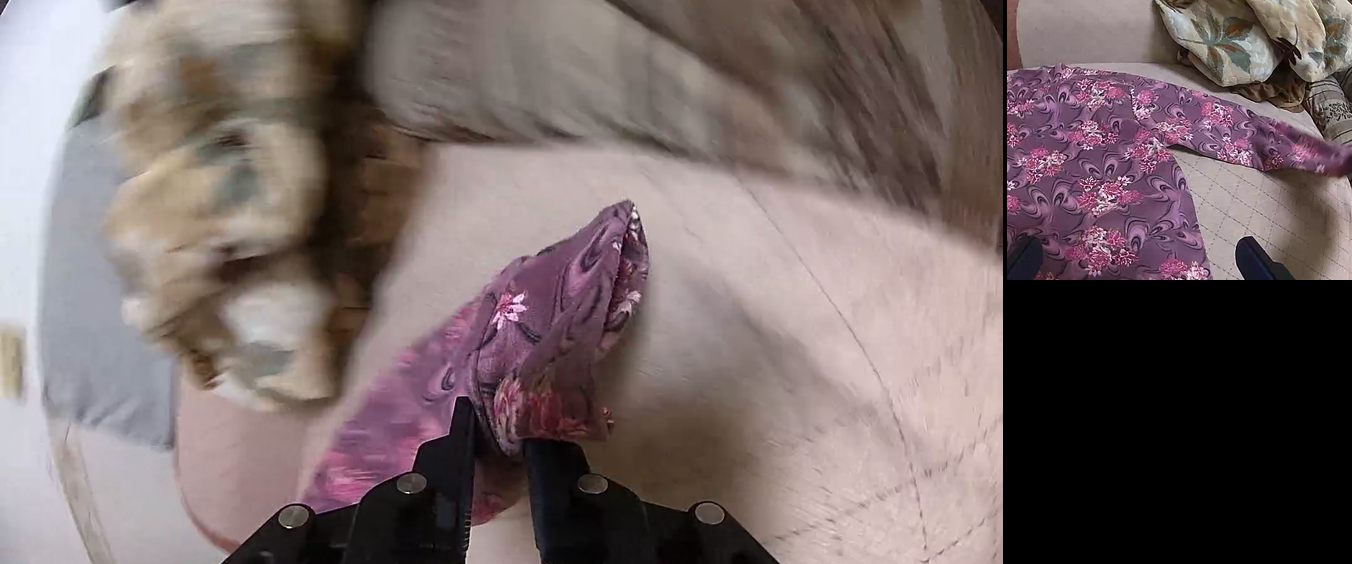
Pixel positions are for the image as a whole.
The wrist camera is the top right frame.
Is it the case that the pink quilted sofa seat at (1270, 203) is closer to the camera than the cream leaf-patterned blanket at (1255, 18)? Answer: yes
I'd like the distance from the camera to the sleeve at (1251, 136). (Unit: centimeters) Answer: approximately 35.9 cm
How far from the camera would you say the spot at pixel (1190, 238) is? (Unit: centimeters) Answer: approximately 22.4 cm
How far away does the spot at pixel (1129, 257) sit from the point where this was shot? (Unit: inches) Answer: approximately 8.0 in
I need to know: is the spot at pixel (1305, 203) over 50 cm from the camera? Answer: no
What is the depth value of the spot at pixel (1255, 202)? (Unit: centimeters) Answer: approximately 29.1 cm
